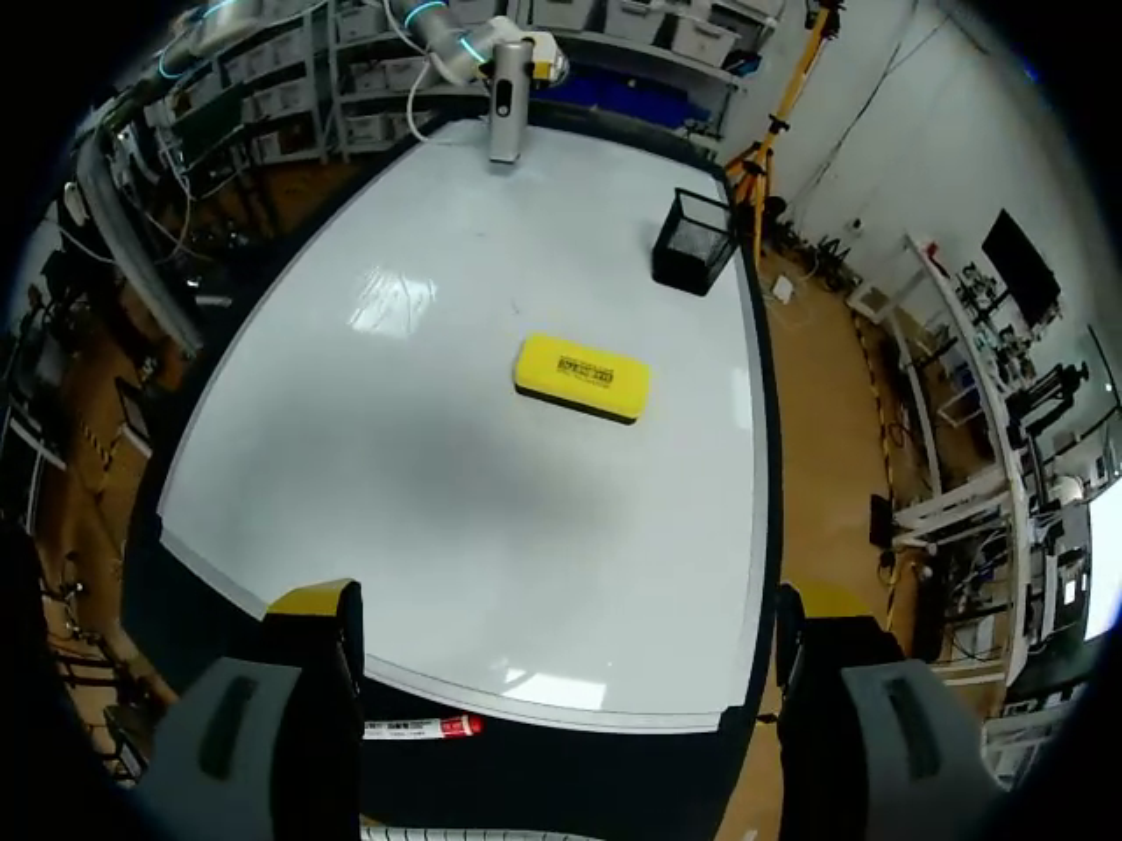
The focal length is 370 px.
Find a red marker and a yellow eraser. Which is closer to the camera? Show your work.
Red marker: pixel (465, 726), depth ~ 18.9 cm
Yellow eraser: pixel (602, 384), depth ~ 29.6 cm
Comparison: 18.9 < 29.6
Closer: red marker
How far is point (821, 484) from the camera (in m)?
1.279
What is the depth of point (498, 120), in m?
0.353
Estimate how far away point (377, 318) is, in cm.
31.9
